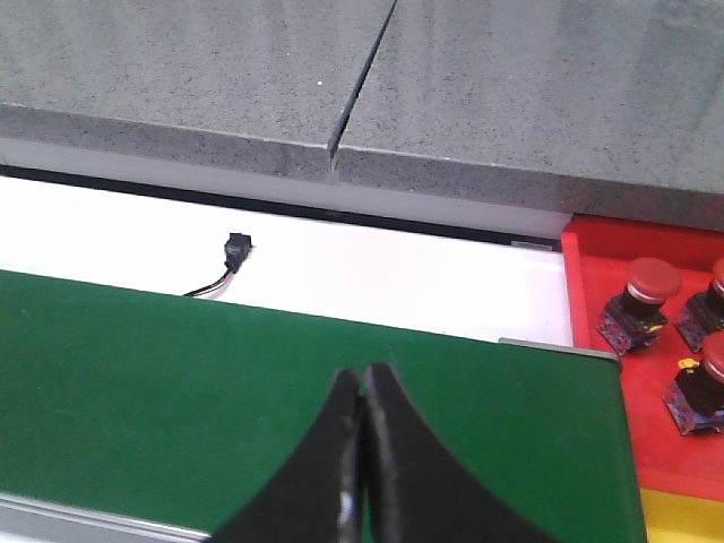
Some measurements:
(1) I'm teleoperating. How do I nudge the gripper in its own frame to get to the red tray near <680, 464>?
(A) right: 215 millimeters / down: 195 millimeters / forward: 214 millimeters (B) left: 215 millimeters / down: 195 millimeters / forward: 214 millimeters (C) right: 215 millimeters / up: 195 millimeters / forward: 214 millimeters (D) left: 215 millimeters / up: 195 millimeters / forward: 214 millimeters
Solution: A
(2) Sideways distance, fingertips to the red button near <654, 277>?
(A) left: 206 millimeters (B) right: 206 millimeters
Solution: B
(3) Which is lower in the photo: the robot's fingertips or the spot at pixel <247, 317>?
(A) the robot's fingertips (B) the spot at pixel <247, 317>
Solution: A
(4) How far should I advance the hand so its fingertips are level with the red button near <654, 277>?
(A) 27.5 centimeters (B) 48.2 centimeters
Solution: A
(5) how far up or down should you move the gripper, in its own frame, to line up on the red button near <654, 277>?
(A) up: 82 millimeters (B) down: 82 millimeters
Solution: B
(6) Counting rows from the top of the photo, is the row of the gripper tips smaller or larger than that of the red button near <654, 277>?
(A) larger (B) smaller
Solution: A
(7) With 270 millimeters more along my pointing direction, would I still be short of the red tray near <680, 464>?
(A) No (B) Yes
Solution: A
